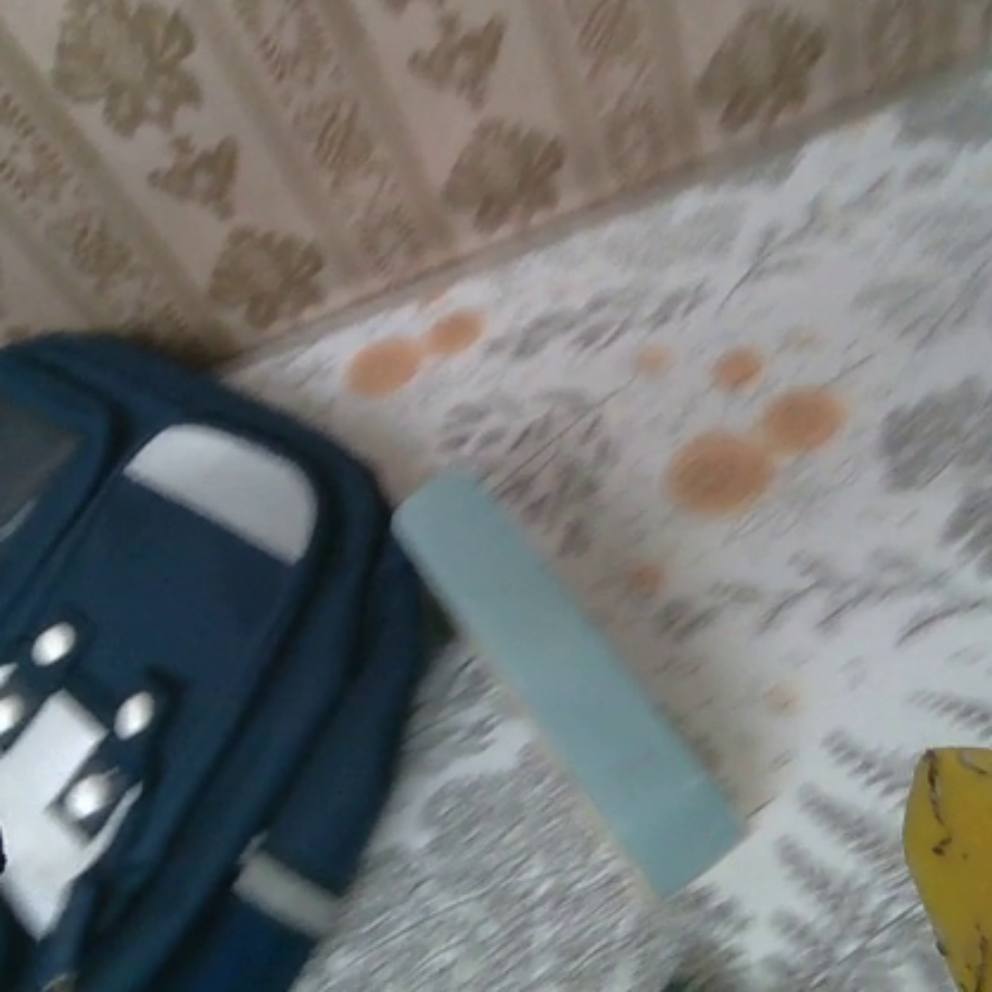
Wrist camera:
Query: How far must I push the gripper forward so the fingertips line up with the navy backpack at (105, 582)? Answer in centimetres.
Result: 25.5
Query: Where does the navy backpack sit laterally compared with the fingertips? Answer in centimetres. Count right as positive.
Result: -13.7
